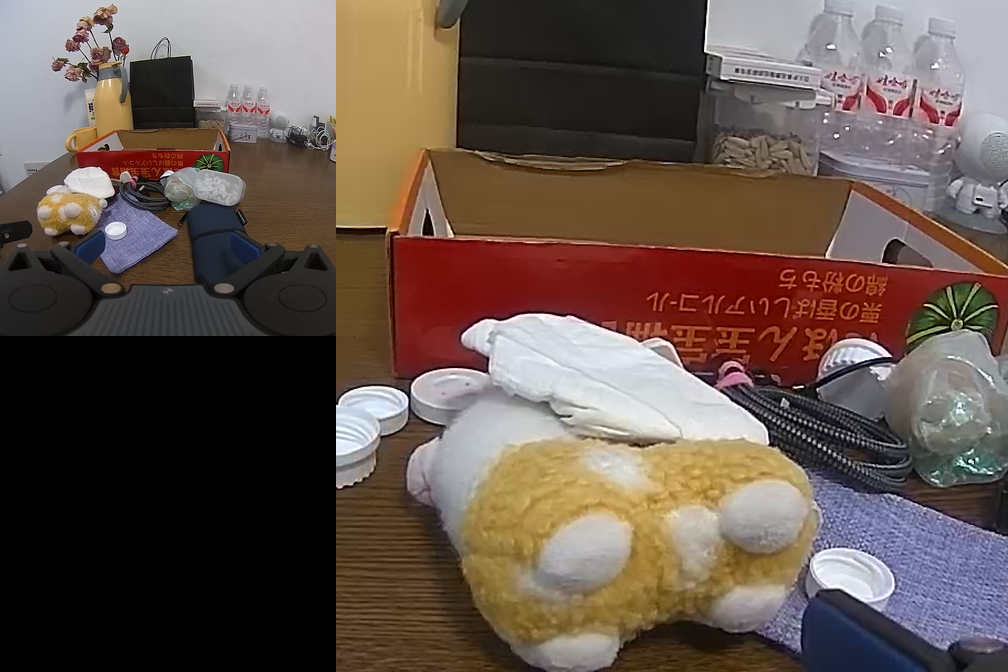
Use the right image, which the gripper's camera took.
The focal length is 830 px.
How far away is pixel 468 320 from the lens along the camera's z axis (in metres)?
0.371

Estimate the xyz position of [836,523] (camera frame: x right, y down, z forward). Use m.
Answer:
(0.062, 0.068, 0.296)

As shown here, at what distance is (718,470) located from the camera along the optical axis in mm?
228

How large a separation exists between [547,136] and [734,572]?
1.952 feet

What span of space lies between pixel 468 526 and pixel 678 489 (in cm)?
5.8

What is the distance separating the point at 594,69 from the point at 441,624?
0.599 m

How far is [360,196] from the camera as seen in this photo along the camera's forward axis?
0.587 meters

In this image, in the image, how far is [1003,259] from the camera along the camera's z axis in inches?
31.38

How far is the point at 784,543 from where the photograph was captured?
0.730 ft

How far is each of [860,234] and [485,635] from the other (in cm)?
45.9

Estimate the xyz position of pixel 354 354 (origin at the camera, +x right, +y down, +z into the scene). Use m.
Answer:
(-0.161, 0.008, 0.400)

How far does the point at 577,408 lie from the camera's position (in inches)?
10.26

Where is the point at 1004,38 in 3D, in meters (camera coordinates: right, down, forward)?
(0.413, -0.360, 0.902)

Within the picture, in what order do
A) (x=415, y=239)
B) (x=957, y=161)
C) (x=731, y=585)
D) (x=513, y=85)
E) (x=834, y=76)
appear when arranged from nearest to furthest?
(x=731, y=585) → (x=415, y=239) → (x=513, y=85) → (x=834, y=76) → (x=957, y=161)

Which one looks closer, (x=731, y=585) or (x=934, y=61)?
(x=731, y=585)

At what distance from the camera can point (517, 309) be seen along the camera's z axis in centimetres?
37.4

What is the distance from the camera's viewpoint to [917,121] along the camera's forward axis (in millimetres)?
868

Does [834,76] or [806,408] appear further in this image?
[834,76]

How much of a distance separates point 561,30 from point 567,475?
0.598m

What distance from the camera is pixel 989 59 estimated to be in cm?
90.9

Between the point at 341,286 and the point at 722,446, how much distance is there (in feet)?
1.105

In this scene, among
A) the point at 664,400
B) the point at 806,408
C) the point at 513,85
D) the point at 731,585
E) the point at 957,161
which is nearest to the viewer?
the point at 731,585

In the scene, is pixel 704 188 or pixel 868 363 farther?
pixel 704 188
